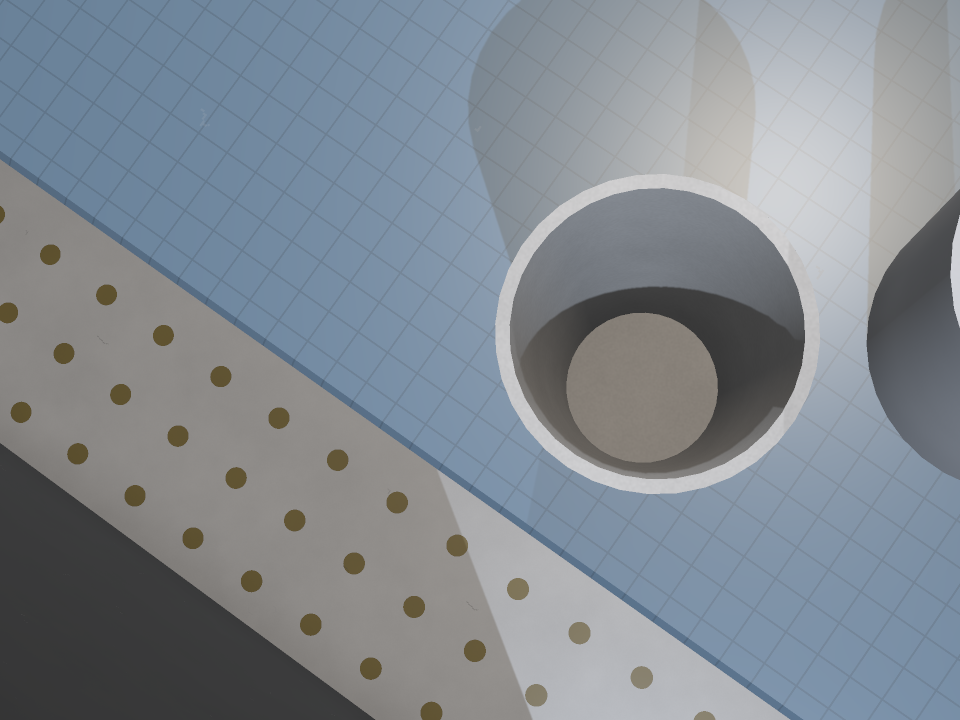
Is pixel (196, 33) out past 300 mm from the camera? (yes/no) Yes
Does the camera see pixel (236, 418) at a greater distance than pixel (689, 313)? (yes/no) Yes
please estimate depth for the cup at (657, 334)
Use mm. About 444 mm from the camera.
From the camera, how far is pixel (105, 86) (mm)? Approximately 467 mm.
